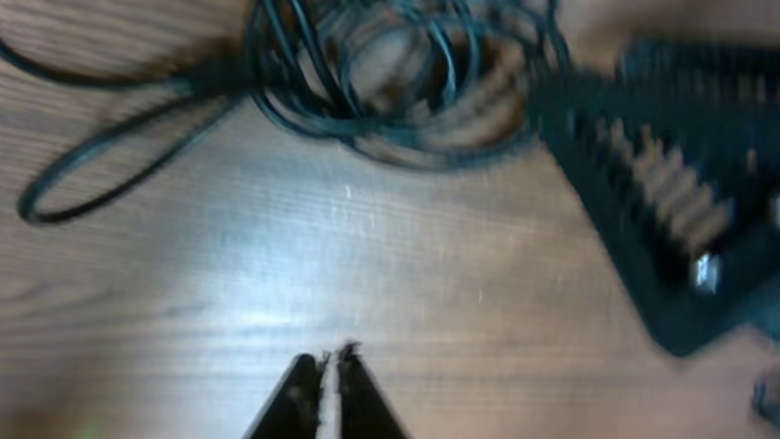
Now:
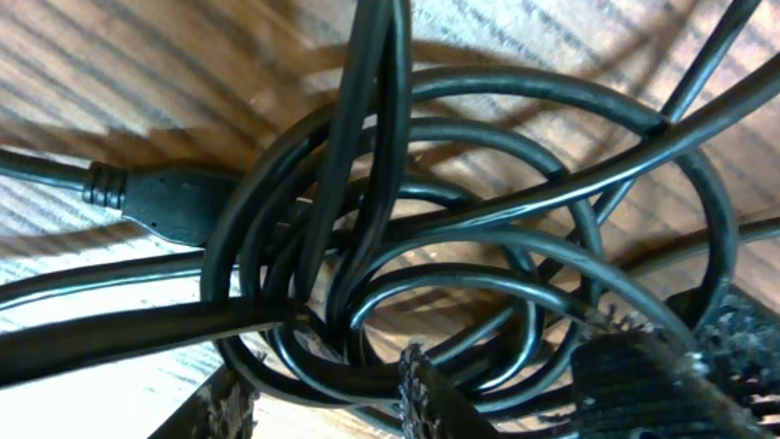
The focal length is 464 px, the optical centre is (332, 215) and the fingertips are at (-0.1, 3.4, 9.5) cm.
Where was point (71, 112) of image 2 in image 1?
[152, 48]
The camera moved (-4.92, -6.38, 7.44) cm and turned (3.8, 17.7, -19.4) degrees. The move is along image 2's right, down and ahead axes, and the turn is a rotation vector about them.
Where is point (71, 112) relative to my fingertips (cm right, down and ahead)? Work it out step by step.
In image 1: (152, 48)
Lens distortion: small
With the camera's turn undone = (152, 48) rotated by (-3.8, -17.7, 19.4) degrees = (46, -26)
Disparity in y = -26 - 112 = -138 px
Pixels from centre = -26 - 215 = -241 px
Depth = (focal length * move down - pixels from centre * move ahead) / disparity = (464 * (-6.38) - (-241) * 7.44) / (-138) = (-2960.32 - (-1793.04)) / (-138) = -1167.28 / (-138) = 8.5 cm
Right of the camera = (x - centre x) * depth / focal length = (71 - 332) * 8.5 / 464 = -4.8 cm
Down from the camera = (y - centre y) * depth / focal length = (112 - 215) * 8.5 / 464 = -1.9 cm
Offset = (right, down, depth) - fingertips = (-4.8, -1.9, 8.5) - (-0.1, 3.4, 9.5) = (-4.7, -5.3, -1.0) cm
Would closing now pinch that exact spot? no
